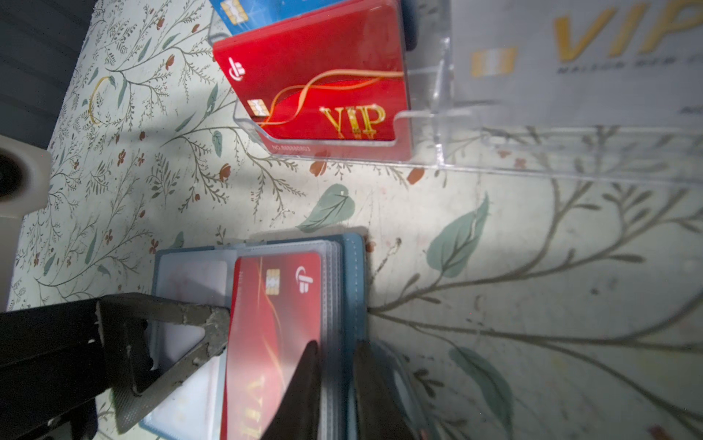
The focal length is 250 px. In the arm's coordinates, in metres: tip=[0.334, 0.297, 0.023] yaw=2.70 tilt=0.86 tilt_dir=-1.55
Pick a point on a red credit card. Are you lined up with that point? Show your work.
Red credit card: at (276, 292)
Going straight down, the gripper lands at: (337, 355)
Error right in the image ~ -0.030 m
Error up in the image ~ 0.022 m
Image right, in the arm's axes = (cos(yaw), sin(yaw)) = (cos(2.70), sin(2.70)) = (-0.904, 0.427)
Image up, in the arm's axes = (-sin(yaw), cos(yaw)) = (-0.427, -0.904)
Move = error right * image right + error up * image up = -0.030 * (-0.904, 0.427) + 0.022 * (-0.427, -0.904) = (0.018, -0.033) m
Goal = tip + move = (0.334, 0.297) + (0.018, -0.033) = (0.352, 0.264) m
Length of the move = sqrt(0.018**2 + (-0.033)**2) = 0.038 m
Lined up (within 0.02 m)? 0.038 >= 0.02, so no
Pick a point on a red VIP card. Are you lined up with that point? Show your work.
Red VIP card: at (313, 70)
Going straight down, the gripper lands at: (337, 355)
Error right in the image ~ 0.005 m, ignoring height (the point only appears left of the landing spot because of the viewpoint)
Error up in the image ~ 0.099 m
Image right, in the arm's axes = (cos(yaw), sin(yaw)) = (cos(2.70), sin(2.70)) = (-0.904, 0.427)
Image up, in the arm's axes = (-sin(yaw), cos(yaw)) = (-0.427, -0.904)
Move = error right * image right + error up * image up = 0.005 * (-0.904, 0.427) + 0.099 * (-0.427, -0.904) = (-0.047, -0.087) m
Goal = tip + move = (0.334, 0.297) + (-0.047, -0.087) = (0.287, 0.210) m
Length of the move = sqrt((-0.047)**2 + (-0.087)**2) = 0.099 m
Lined up (within 0.02 m)? 0.099 >= 0.02, so no
